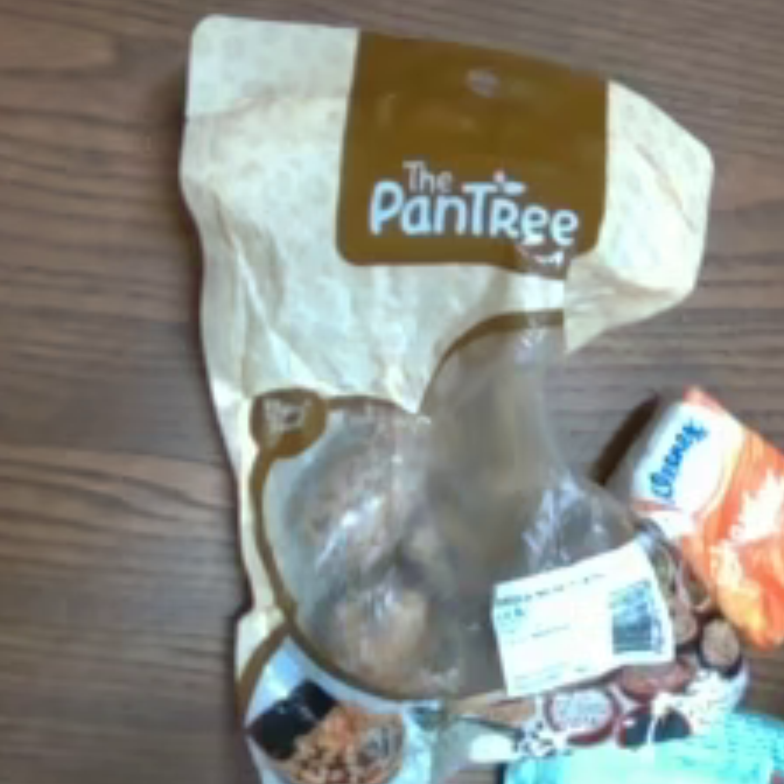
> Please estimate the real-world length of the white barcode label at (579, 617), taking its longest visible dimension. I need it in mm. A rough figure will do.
47 mm.
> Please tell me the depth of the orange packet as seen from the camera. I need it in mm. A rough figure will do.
350 mm.
